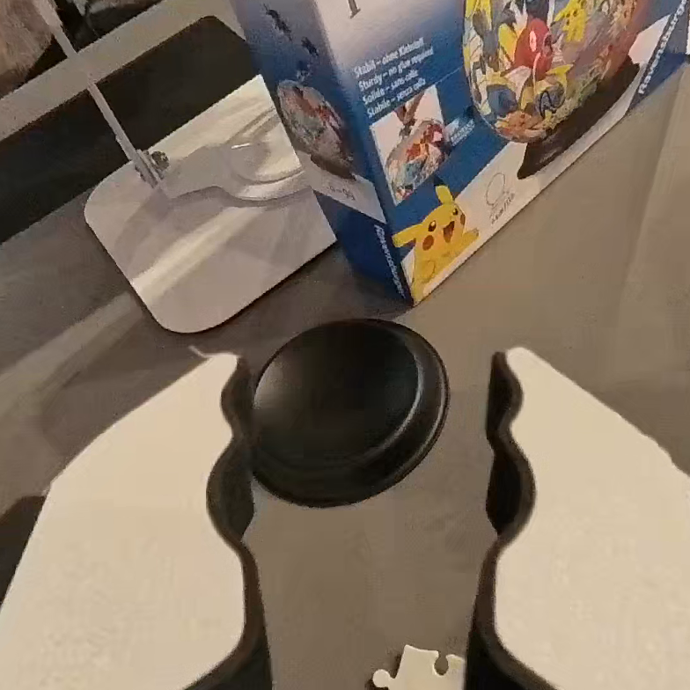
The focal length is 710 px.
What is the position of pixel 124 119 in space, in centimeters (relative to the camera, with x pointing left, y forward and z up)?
(14.7, 50.2, 14.6)

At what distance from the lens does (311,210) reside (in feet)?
1.23

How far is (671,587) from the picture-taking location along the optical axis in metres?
0.07

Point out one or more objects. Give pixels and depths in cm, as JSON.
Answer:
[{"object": "grey table", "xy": [577, 332], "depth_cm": 28.4}, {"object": "black round ball stand", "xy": [348, 417], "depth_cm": 27.6}, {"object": "white sign holder", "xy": [165, 231], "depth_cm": 40.4}]

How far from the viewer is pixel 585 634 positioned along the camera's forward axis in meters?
0.07

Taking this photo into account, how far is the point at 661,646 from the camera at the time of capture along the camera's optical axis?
0.07 m

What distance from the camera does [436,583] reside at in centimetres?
23.7

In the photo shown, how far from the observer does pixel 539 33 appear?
285 mm

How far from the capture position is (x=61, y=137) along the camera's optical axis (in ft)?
1.69

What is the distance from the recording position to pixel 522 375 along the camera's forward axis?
11.6 cm
